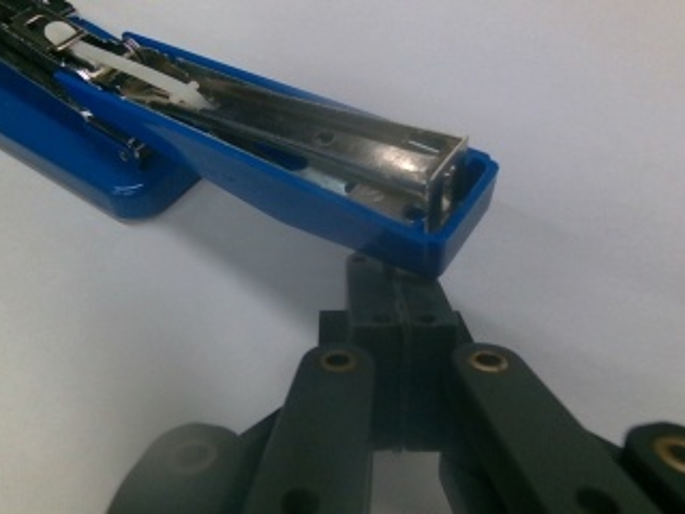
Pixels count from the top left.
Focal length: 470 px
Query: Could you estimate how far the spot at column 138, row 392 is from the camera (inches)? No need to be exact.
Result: Somewhere near 4 inches.
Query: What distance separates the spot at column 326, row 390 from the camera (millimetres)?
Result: Depth: 63 millimetres.
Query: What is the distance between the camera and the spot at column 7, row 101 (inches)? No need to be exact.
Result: Roughly 6 inches.
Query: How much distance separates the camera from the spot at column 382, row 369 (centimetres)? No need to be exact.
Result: It's about 8 centimetres away.
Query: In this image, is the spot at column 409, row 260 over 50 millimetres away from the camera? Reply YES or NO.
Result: YES.
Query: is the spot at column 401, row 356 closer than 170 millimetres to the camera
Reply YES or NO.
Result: YES.
